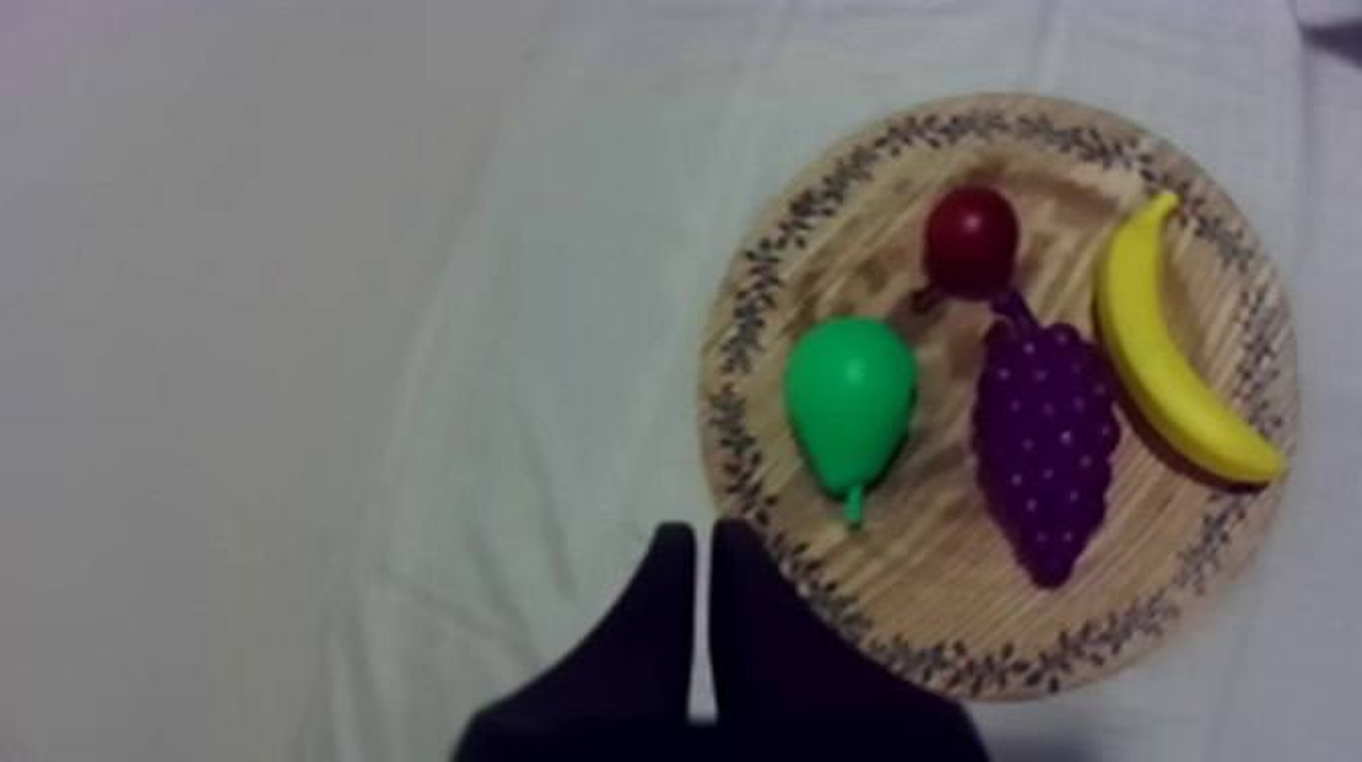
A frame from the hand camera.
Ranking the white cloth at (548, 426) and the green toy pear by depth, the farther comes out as the white cloth.
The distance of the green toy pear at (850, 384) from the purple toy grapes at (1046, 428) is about 9 centimeters.
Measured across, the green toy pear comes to 6 centimeters.
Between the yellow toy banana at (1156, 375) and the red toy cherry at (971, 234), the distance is 11 centimeters.
